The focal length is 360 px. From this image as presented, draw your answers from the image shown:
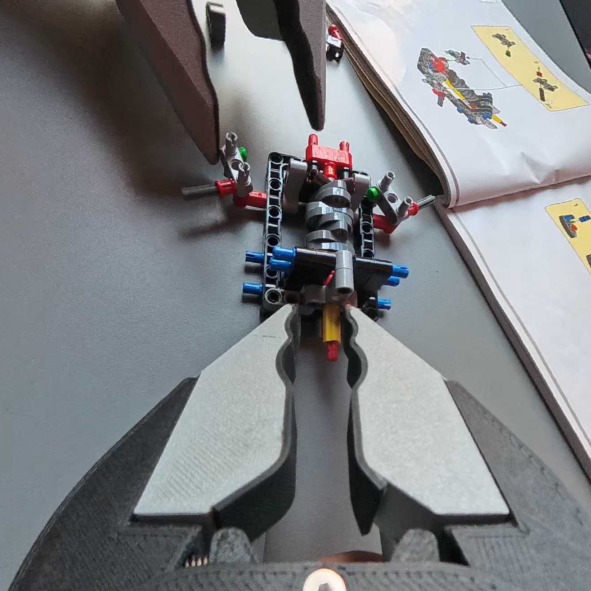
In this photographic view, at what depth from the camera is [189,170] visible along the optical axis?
0.195 metres

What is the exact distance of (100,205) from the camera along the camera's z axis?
0.176 metres

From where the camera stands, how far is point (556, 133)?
261 mm

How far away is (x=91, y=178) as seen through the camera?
0.181 meters

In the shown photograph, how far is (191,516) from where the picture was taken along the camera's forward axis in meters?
0.060

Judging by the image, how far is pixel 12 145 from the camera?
0.180 metres

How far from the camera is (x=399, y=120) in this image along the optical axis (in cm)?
23.5

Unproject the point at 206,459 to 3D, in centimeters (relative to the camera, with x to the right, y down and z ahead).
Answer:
(-1.8, 3.3, 7.1)

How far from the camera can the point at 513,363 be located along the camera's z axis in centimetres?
18.6

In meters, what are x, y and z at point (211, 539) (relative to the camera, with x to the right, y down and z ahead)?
(-0.015, 0.043, 0.059)

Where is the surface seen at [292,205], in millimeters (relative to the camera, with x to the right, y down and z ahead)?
(0, -43, 189)

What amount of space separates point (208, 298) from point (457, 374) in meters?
0.127

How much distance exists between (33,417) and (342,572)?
0.131 metres

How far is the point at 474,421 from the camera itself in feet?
0.252

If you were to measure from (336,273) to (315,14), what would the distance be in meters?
0.123
